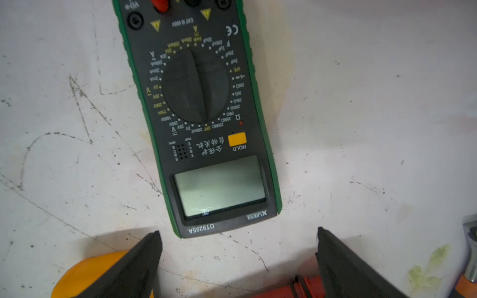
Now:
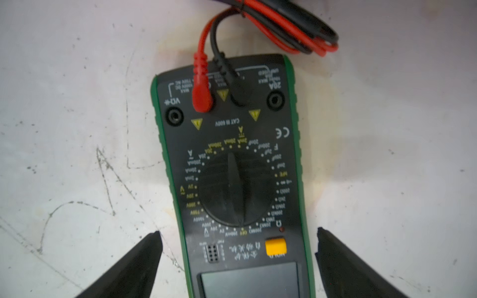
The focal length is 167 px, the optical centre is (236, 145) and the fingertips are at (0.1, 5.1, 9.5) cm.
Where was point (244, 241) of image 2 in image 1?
[208, 136]
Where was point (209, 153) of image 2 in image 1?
[169, 53]
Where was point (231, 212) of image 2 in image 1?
[194, 109]
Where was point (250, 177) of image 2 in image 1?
[207, 74]
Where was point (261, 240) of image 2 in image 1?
[224, 134]
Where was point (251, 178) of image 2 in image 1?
[208, 74]
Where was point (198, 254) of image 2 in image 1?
[169, 154]
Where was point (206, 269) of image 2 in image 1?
[178, 169]
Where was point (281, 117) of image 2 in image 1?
[230, 16]
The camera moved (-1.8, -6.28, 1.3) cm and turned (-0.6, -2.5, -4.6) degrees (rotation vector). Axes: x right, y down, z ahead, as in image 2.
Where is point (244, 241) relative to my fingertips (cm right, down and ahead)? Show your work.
Same point in image 1: (208, 136)
Lens distortion: small
With the camera's turn undone = (208, 136) rotated by (0.6, 2.5, 4.6) degrees = (216, 132)
Parallax in y = 132 - 241 = -109 px
Pixels from centre = 132 - 145 = -13 px
Depth = (focal length · move down - pixels from centre · move ahead) / parallax = (167 · (-6.28) - (-13) · 1.3) / (-109) = (-1048.76 - (-16.9)) / (-109) = -1031.86 / (-109) = 9.5 cm
Right of the camera ≈ 0.5 cm
Down from the camera ≈ 5.0 cm
From the fingertips = (right, down, depth) - fingertips = (0.5, 5.0, 9.5) - (0.1, 5.1, 9.5) = (0.4, -0.1, 0.0) cm
Is that point where the fingertips would close? yes
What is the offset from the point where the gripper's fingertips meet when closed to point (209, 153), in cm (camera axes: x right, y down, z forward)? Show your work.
Same point in image 1: (169, 53)
Lens distortion: small
With the camera's turn undone = (169, 53) rotated by (0.6, 2.5, 4.6) degrees = (184, 47)
Parallax in y = 47 - 153 = -106 px
Pixels from centre = 47 - 145 = -98 px
Depth = (focal length · move down - pixels from centre · move ahead) / parallax = (167 · (-6.28) - (-98) · 1.3) / (-106) = (-1048.76 - (-127.4)) / (-106) = -921.36 / (-106) = 8.7 cm
Right of the camera = (x - centre x) · depth / focal length = (209 - 236) · 8.7 / 167 = -1.4 cm
Down from the camera = (y - centre y) · depth / focal length = (153 - 145) · 8.7 / 167 = 0.4 cm
From the fingertips = (right, down, depth) - fingertips = (-1.4, 0.4, 8.7) - (0.1, 5.1, 9.5) = (-1.5, -4.7, -0.8) cm
Is that point where the fingertips would close? no
